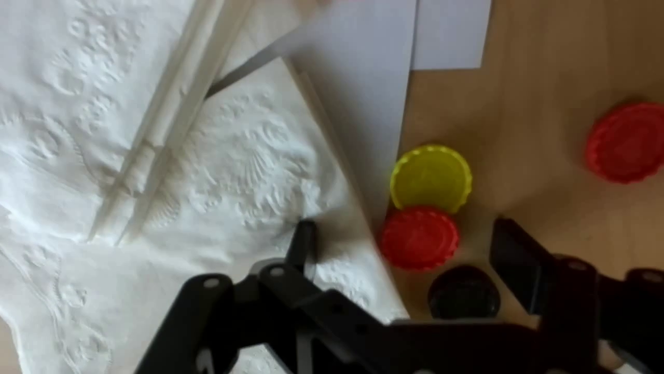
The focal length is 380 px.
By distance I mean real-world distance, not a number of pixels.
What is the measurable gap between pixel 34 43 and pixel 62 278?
90 millimetres

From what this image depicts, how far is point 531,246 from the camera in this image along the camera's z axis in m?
0.134

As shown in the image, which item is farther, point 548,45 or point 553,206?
point 553,206

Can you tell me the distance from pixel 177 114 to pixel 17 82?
45mm

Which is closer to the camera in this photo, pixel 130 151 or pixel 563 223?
pixel 130 151

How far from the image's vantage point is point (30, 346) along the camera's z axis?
6.14 inches

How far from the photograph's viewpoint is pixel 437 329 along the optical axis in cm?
9.4

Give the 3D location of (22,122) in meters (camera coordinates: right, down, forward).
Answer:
(-0.096, -0.020, 0.117)

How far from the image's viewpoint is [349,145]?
0.144 m

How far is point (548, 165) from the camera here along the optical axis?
14.9 cm

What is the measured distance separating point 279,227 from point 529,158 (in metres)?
0.100

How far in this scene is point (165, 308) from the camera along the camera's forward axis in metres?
0.159

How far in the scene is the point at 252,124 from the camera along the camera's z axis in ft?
0.438

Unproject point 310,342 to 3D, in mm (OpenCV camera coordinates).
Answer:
(-6, 39, 98)

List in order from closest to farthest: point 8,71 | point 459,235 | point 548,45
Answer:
1. point 8,71
2. point 548,45
3. point 459,235

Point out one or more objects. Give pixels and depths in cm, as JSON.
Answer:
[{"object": "table", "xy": [549, 63], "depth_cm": 13.5}, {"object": "yellow cap", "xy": [431, 175], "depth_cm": 14.8}, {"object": "black cap", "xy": [464, 292], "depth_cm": 16.6}, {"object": "white cloth", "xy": [249, 176], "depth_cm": 14.0}]

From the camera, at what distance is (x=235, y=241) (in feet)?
0.483

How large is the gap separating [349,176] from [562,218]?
9.1 centimetres
